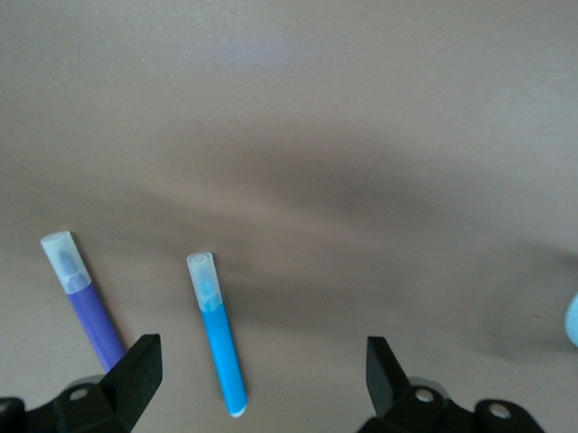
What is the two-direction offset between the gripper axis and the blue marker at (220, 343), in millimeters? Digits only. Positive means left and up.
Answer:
(35, -31)
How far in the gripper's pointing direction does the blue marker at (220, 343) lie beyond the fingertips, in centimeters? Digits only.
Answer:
6.5
